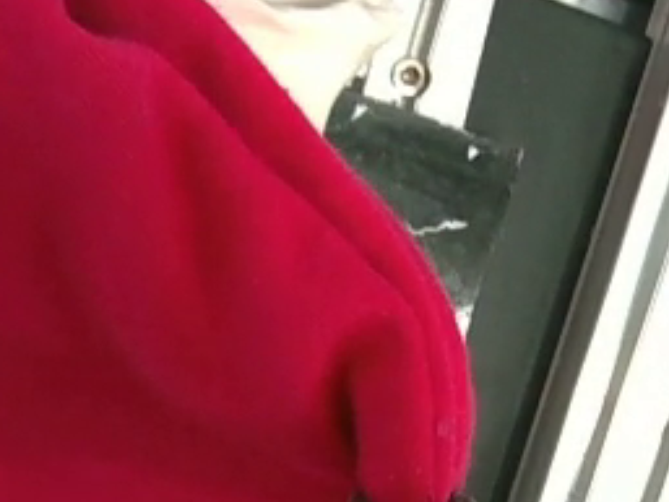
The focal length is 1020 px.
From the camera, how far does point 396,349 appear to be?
0.135 metres

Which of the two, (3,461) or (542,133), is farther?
(542,133)

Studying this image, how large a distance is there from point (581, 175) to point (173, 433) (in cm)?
23.4

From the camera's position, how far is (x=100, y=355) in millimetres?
154

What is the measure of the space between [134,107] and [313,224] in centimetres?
2.9

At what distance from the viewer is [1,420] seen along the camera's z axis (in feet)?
0.517

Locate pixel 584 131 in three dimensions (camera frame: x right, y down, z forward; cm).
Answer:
(8.6, -4.1, 35.2)

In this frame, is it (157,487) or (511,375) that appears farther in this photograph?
(511,375)

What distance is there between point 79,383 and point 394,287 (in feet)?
0.165

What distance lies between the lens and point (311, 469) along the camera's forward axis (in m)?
0.146

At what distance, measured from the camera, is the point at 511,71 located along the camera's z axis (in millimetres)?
344

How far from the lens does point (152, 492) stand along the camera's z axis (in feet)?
0.511

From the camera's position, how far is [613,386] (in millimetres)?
349

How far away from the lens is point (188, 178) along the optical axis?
0.485 feet

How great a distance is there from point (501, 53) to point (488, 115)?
0.021 m

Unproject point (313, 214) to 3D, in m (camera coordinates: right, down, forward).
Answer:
(-0.003, -0.005, 0.147)

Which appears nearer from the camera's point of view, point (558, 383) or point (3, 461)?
point (3, 461)

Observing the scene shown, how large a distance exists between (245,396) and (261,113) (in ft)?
0.135

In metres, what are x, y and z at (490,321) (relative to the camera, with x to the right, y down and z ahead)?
(0.054, 0.024, 0.349)

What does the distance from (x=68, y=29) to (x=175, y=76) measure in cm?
1.5

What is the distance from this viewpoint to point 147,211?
14.6 cm
